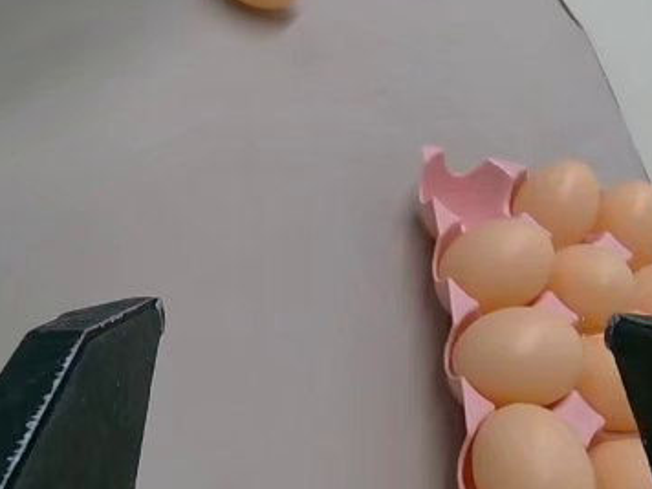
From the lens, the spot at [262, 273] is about 296 millimetres away.
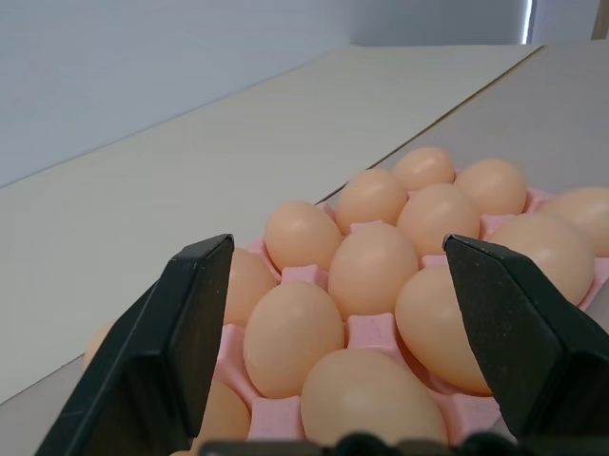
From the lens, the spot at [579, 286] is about 137 millimetres away.
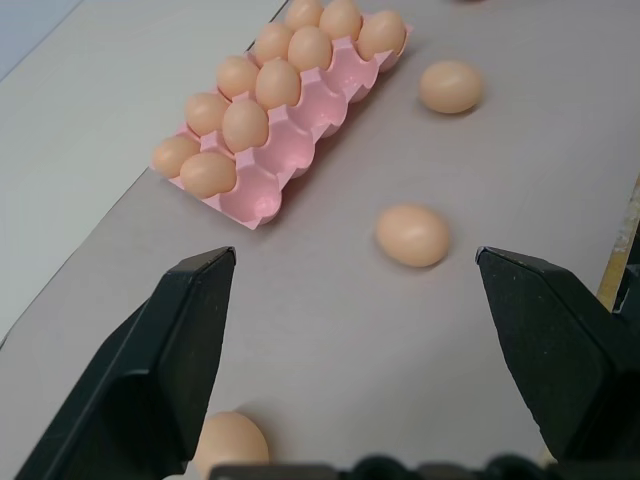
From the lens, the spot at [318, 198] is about 311 millimetres away.
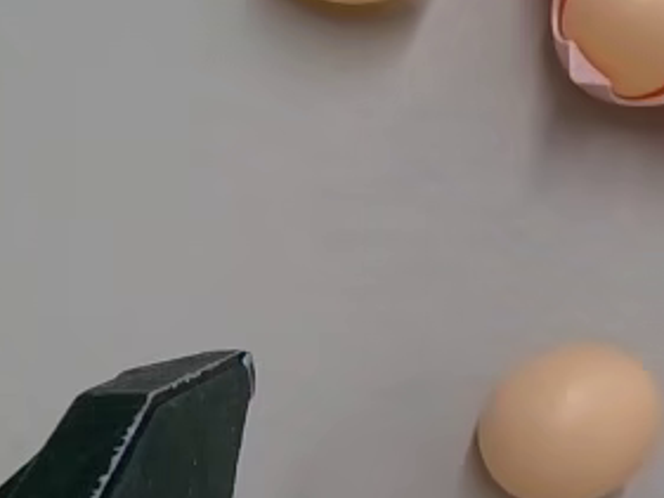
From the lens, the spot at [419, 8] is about 270 millimetres away.
